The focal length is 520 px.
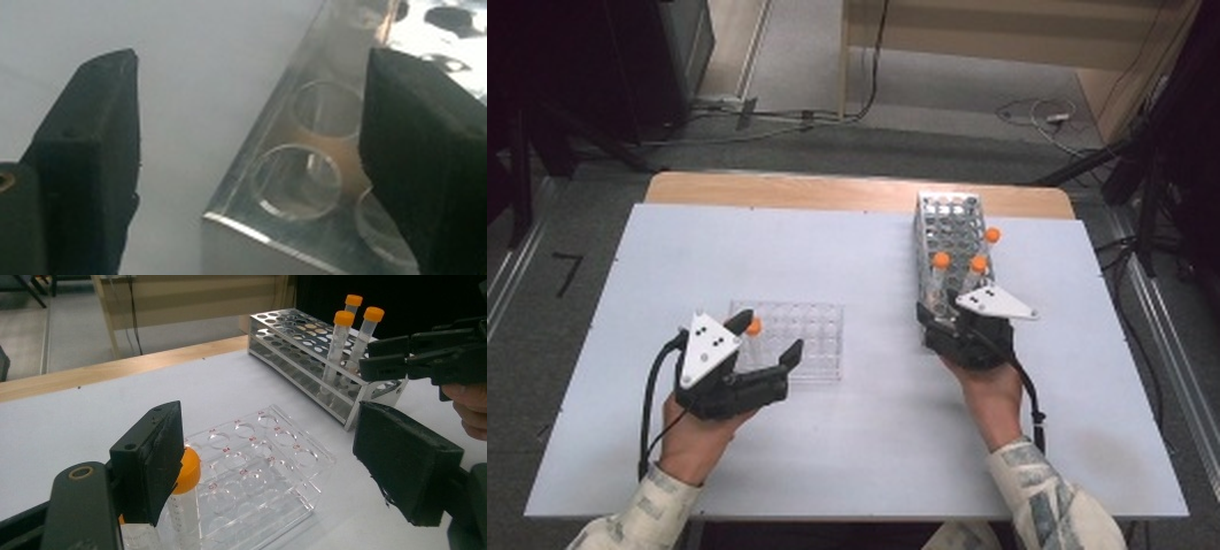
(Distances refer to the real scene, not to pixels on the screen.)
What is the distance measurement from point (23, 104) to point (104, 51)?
0.149 feet

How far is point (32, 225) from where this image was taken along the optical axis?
0.061 metres

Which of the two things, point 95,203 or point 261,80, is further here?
point 261,80

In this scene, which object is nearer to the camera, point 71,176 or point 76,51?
point 71,176

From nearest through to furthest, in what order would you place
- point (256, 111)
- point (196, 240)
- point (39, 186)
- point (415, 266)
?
point (39, 186) → point (415, 266) → point (196, 240) → point (256, 111)

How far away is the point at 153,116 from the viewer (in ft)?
0.715

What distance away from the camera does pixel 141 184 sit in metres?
0.198

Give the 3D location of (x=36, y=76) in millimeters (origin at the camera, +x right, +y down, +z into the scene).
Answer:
(-93, -28, 228)

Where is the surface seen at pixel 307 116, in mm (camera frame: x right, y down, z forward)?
(15, -5, 128)

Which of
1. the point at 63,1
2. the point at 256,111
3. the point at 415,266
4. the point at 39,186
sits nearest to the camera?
the point at 39,186

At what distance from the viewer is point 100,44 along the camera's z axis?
243 mm

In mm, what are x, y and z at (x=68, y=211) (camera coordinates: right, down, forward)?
(-25, 11, 76)

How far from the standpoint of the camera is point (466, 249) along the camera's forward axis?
3.15 inches

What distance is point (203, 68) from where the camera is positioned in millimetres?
237

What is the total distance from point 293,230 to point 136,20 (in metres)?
0.177

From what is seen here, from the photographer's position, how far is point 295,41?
25.3 centimetres

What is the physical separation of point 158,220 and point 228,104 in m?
0.062

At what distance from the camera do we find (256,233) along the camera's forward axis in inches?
4.30

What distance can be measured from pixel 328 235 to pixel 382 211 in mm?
13

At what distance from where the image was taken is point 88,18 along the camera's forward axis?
0.833ft

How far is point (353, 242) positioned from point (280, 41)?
15.8cm

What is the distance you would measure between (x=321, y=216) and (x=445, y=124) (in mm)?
42

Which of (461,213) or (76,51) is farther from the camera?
(76,51)
